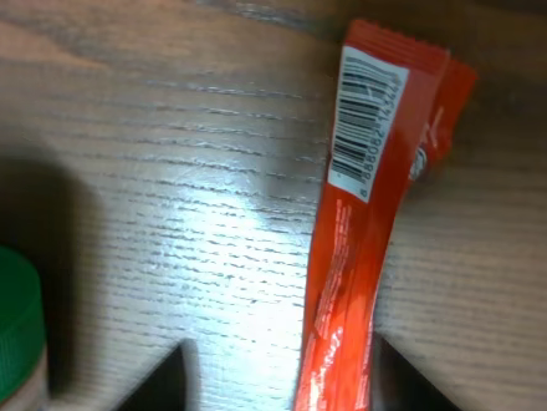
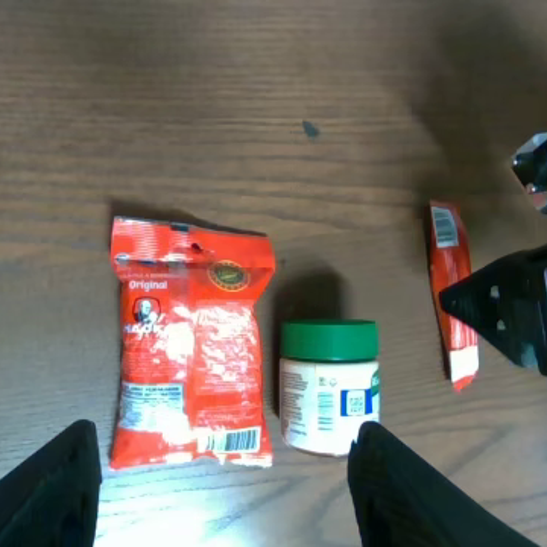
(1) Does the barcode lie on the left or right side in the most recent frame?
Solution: right
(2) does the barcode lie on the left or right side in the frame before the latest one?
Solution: right
